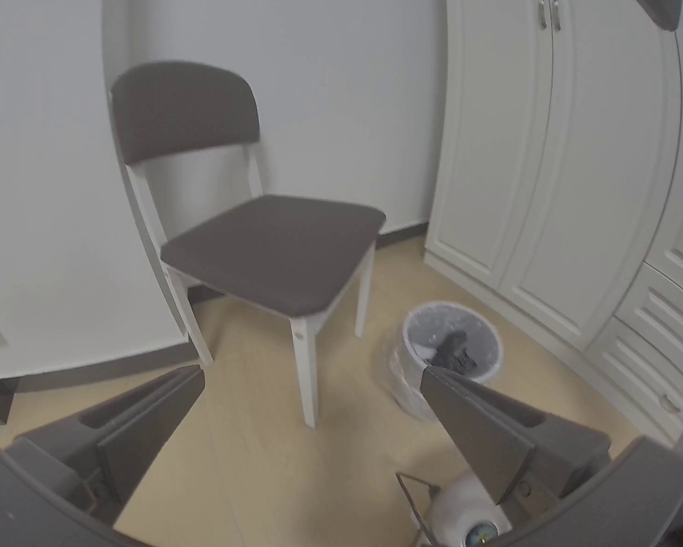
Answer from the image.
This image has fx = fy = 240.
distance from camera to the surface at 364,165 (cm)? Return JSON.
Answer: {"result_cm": 96.6}
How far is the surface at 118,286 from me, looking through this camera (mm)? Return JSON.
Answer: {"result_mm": 431}
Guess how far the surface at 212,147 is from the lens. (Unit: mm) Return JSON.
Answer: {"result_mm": 454}
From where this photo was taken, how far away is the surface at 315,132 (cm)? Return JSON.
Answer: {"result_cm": 78.1}
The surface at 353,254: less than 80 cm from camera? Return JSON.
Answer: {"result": true}
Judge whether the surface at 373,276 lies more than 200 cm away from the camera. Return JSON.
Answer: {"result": false}
